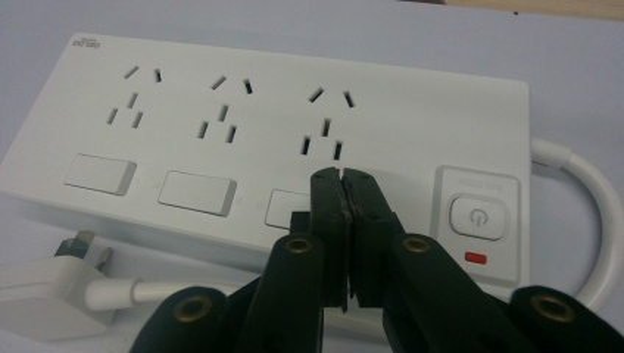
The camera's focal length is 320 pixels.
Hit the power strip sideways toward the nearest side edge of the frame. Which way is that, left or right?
Left

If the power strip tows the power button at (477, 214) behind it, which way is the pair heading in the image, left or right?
Left

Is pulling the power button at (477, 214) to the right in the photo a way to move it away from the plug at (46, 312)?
Yes

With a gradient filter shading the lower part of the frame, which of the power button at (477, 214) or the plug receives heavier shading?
The plug

